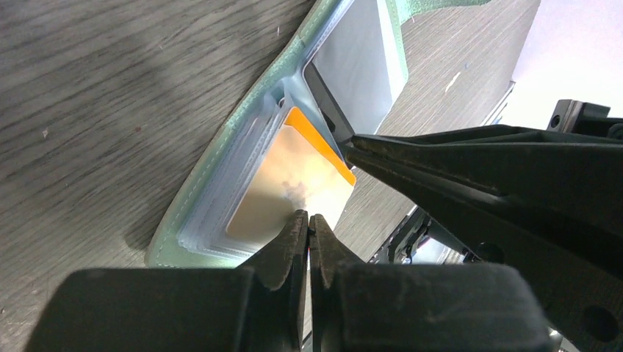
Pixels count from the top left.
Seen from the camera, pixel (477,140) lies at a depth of 13.6 cm.
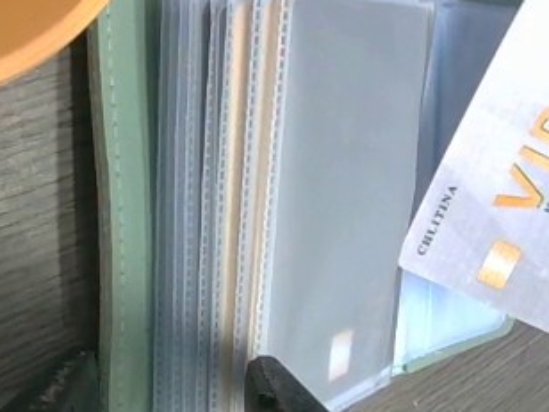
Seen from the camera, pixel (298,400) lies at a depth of 11.4 cm.
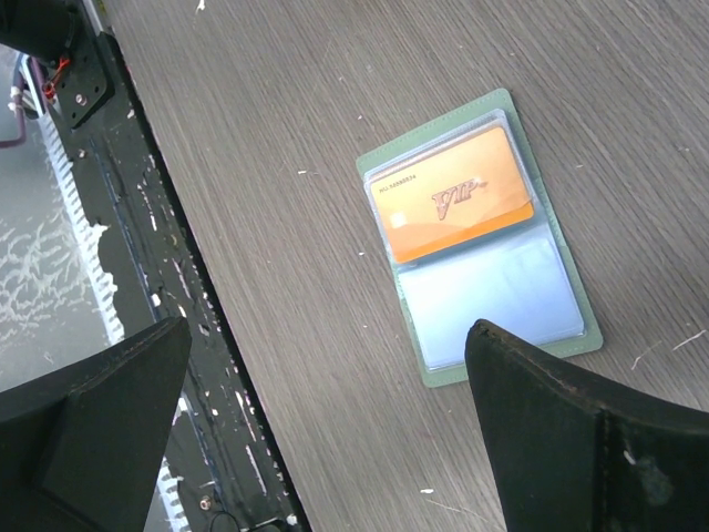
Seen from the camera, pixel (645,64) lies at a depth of 26.0 cm.
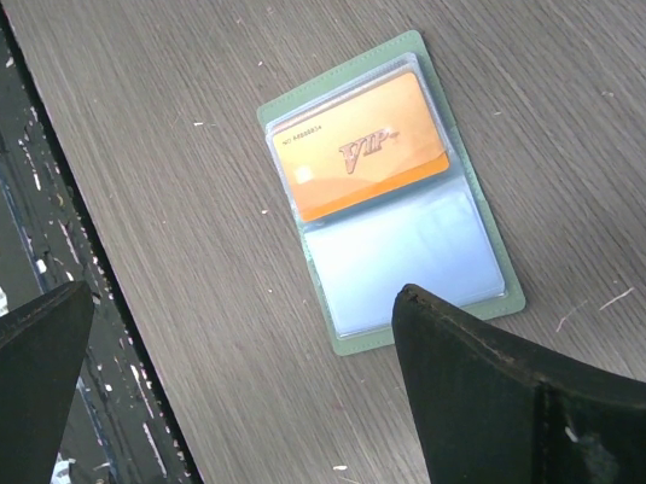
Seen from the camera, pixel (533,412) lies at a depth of 8.3 cm.
